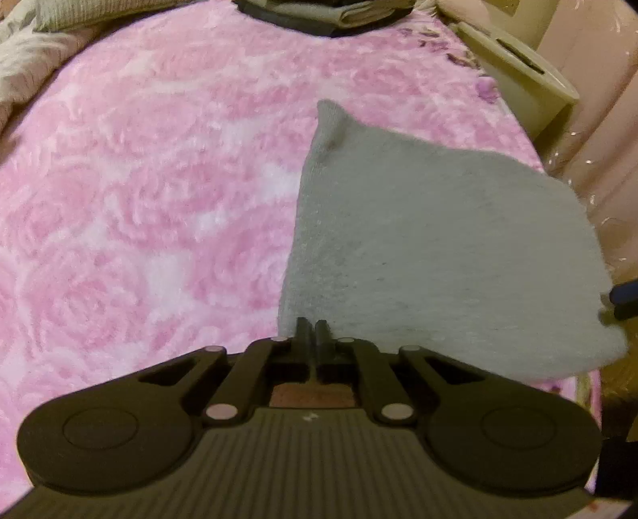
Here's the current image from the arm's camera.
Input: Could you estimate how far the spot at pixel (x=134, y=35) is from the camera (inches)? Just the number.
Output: 15.8
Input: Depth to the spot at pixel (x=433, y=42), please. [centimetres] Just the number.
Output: 47.3
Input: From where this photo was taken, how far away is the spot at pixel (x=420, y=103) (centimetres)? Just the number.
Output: 33.9
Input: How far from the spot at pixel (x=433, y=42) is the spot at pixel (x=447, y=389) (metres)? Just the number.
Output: 0.666
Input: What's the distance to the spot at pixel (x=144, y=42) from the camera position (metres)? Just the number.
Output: 0.384
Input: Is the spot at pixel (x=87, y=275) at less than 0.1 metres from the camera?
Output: no
